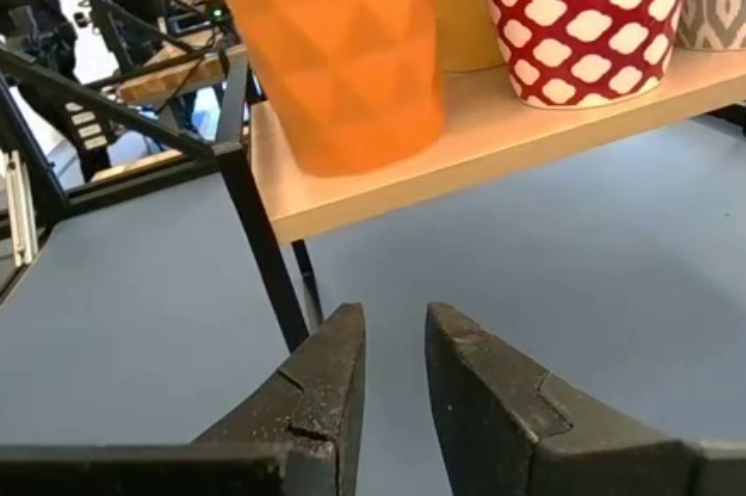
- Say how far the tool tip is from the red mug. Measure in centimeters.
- about 16.3 centimetres
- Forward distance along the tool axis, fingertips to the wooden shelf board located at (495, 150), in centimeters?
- about 12.1 centimetres
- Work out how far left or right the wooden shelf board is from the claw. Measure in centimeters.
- right 4.4 centimetres
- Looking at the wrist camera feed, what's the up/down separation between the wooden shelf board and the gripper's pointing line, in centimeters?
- up 1.3 centimetres
